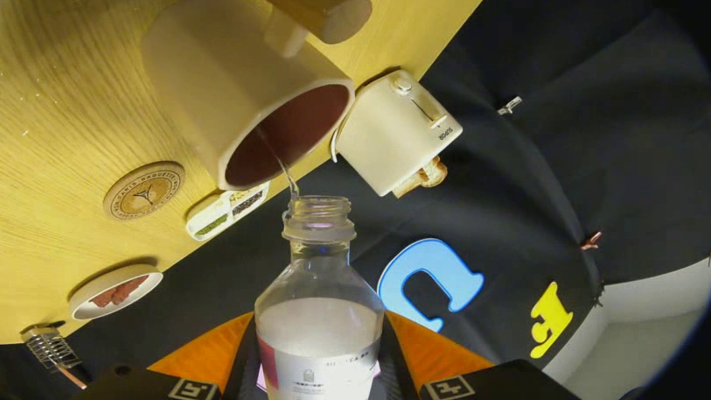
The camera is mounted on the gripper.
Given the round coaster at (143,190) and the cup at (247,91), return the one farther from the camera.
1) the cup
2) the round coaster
2
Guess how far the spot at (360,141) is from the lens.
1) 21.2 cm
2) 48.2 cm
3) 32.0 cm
2
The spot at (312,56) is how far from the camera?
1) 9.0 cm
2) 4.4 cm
1
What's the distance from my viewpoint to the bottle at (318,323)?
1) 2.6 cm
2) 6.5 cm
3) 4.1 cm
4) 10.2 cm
4
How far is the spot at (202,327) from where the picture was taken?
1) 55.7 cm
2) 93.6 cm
1
